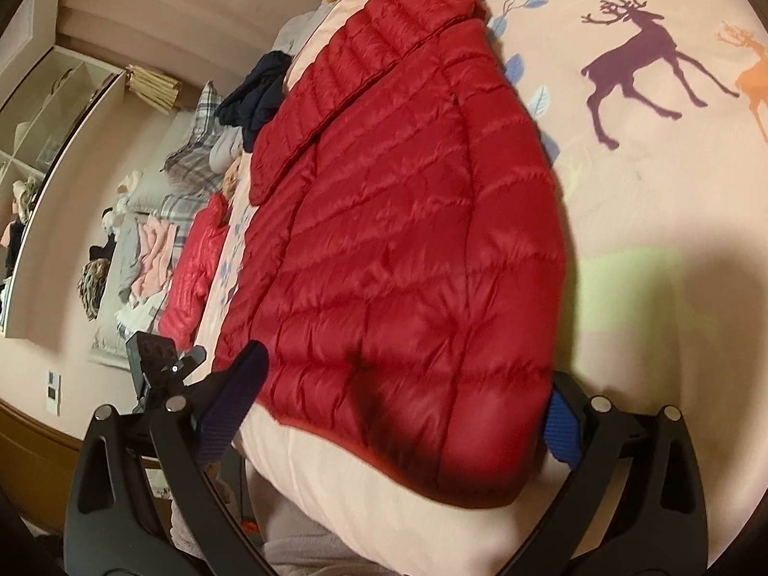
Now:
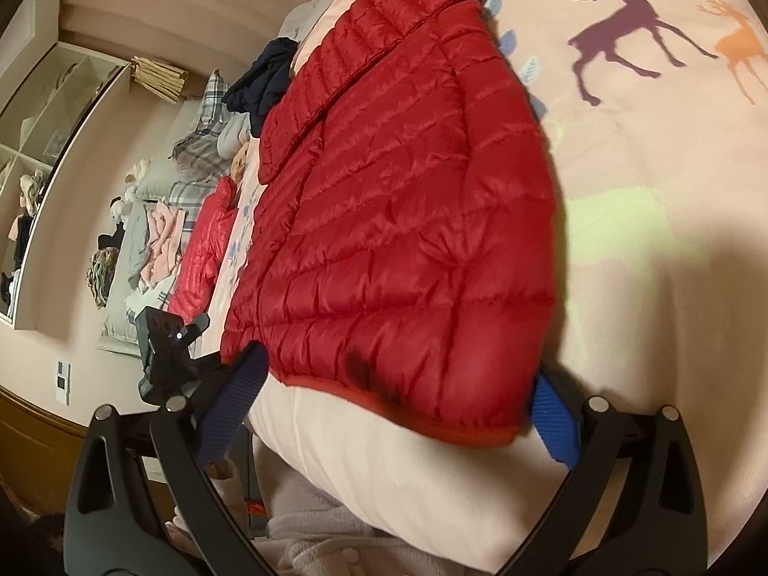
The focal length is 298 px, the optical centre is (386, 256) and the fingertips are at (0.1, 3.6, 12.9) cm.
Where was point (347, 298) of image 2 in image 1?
[342, 350]
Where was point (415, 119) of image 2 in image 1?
[415, 153]
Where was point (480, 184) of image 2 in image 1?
[486, 239]
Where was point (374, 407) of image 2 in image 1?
[372, 461]
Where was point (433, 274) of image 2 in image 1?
[433, 338]
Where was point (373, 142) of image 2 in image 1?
[369, 175]
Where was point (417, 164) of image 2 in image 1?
[416, 206]
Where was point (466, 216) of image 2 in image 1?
[470, 276]
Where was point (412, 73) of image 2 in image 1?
[411, 100]
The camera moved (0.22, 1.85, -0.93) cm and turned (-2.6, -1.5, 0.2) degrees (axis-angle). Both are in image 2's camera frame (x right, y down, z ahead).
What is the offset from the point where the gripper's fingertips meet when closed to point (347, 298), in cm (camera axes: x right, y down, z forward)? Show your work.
Same point in image 1: (342, 350)
Lens distortion: too large to triangulate
Estimated depth ≈ 15.0 cm
Right of the camera = (x - centre x) * depth / focal length = (347 - 386) * 15.0 / 298 = -2.0 cm
Down from the camera = (y - centre y) * depth / focal length = (298 - 256) * 15.0 / 298 = 2.1 cm
From the fingertips = (right, down, depth) - fingertips = (-2.0, 2.1, 15.0) - (0.1, 3.6, 12.9) = (-2.1, -1.5, 2.1) cm
Between the fingers? no
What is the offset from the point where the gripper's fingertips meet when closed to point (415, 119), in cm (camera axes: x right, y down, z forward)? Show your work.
Same point in image 1: (415, 153)
Lens distortion: too large to triangulate
Estimated depth ≈ 17.4 cm
Right of the camera ≈ 1.9 cm
Down from the camera ≈ -8.7 cm
From the fingertips = (right, down, depth) - fingertips = (1.9, -8.7, 17.4) - (0.1, 3.6, 12.9) = (1.8, -12.3, 4.5) cm
Between the fingers? no
